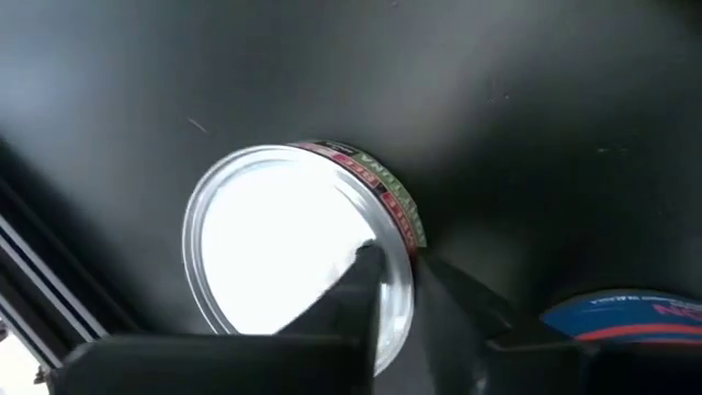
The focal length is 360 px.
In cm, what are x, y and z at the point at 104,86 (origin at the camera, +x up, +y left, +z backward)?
(5.4, 11.8, -16.6)

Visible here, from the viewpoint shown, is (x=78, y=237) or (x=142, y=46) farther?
(x=78, y=237)

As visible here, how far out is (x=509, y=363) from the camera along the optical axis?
42 mm

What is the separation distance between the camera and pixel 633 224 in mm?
109

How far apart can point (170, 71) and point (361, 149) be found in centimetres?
9.1

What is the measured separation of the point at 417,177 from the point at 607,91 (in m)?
0.062

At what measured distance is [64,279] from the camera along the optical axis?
0.683ft

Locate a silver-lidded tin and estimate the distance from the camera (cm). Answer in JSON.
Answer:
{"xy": [291, 247], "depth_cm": 11.0}

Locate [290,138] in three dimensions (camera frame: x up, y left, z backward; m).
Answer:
(0.024, 0.025, -0.140)

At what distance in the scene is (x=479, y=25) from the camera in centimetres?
11.0

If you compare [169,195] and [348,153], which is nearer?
[348,153]

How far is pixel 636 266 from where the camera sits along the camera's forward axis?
112mm

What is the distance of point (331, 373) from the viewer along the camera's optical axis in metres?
0.048

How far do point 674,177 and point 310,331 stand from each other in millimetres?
114

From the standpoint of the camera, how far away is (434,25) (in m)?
0.115

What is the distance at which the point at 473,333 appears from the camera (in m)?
0.059

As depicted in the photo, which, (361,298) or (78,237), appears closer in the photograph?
(361,298)

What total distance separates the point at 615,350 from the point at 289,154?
85 mm
